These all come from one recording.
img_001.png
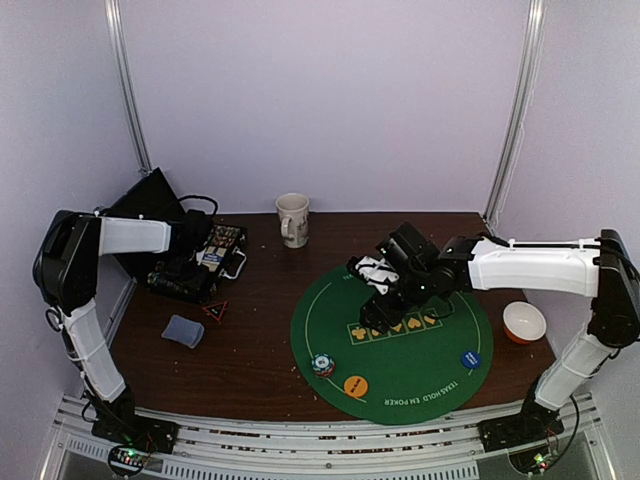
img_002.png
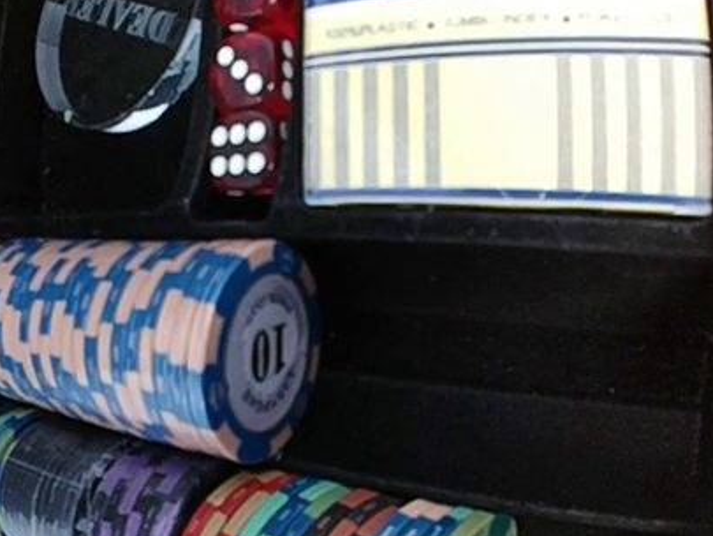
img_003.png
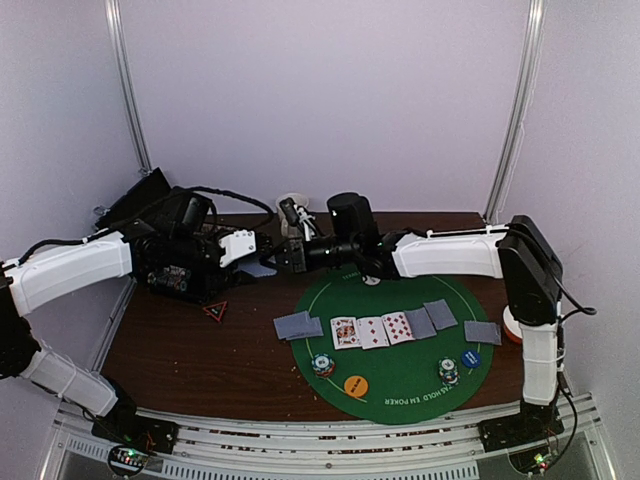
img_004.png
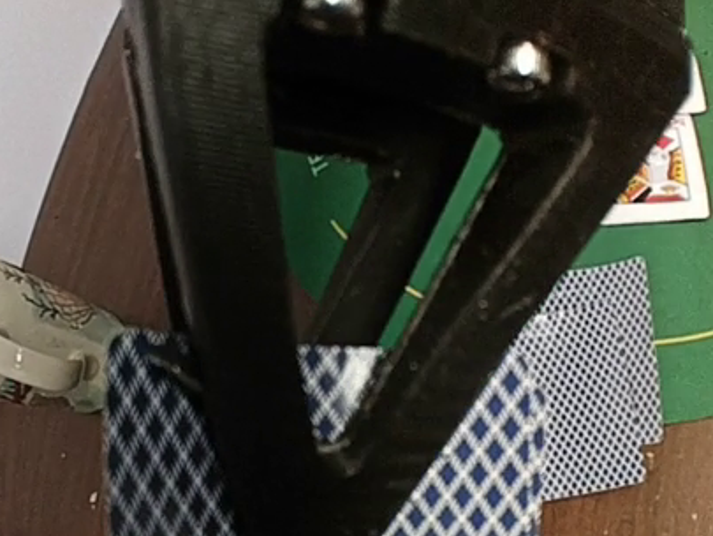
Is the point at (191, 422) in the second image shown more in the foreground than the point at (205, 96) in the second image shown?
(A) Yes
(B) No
A
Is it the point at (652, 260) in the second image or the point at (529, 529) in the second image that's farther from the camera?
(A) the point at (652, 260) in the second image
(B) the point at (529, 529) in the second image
B
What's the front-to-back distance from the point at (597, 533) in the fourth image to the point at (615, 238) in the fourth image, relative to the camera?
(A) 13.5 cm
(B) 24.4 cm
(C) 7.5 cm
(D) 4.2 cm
D
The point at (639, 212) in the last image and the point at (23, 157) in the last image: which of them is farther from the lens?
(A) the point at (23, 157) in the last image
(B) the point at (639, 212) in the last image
A
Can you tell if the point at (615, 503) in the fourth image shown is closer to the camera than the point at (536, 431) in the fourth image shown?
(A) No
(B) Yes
A
